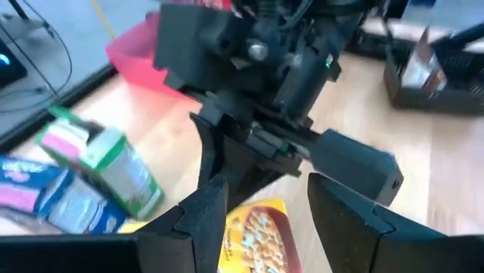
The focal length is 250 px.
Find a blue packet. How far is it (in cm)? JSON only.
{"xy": [44, 190], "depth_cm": 17.4}
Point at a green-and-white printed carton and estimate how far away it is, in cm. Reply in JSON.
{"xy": [88, 146], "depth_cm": 19.6}
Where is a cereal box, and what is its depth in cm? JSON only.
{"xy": [258, 251], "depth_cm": 16.0}
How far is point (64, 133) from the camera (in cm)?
21.0
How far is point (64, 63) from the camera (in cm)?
208.7
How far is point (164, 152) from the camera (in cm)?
34.4
